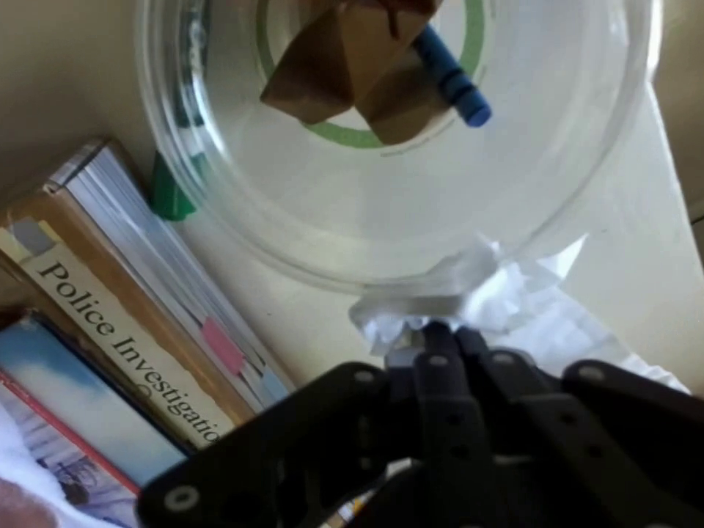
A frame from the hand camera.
- Give me the depth of the spot at pixel (x=572, y=64). Give it in cm. Number only.
= 20.7
- If you measured straight from the blue crayon located at (x=453, y=76) to the spot at pixel (x=698, y=121) with a ruler, what would you get, in cm? Number only.
= 39.9
- Tell me if the spot at pixel (x=698, y=121) is nearer to the camera than 80 cm.
= Yep.
- What's the depth of the spot at pixel (x=447, y=207) in this frame, in cm? Number only.
= 23.4
